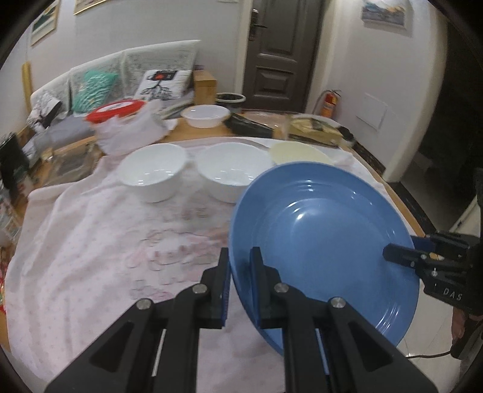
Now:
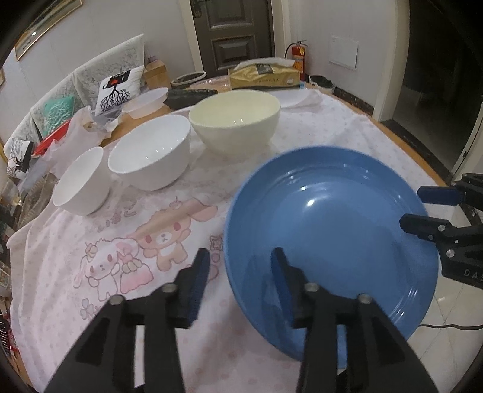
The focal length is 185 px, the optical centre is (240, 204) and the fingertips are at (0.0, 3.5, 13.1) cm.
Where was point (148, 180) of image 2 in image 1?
[227, 193]
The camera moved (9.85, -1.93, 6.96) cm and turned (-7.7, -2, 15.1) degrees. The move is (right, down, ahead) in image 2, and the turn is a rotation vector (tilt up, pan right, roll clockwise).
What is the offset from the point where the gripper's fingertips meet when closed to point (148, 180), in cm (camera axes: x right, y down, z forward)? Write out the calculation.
Same point in image 1: (227, 193)
Lens distortion: too large to triangulate
Estimated depth ≈ 19.3 cm
Right of the camera ≈ -10.6 cm
Down from the camera ≈ -2.7 cm
Offset = (right, down, depth) - fingertips = (-10.6, -2.7, 19.3) - (0.0, 3.5, 13.1) = (-10.6, -6.2, 6.2) cm
Is that point where the fingertips would close? no
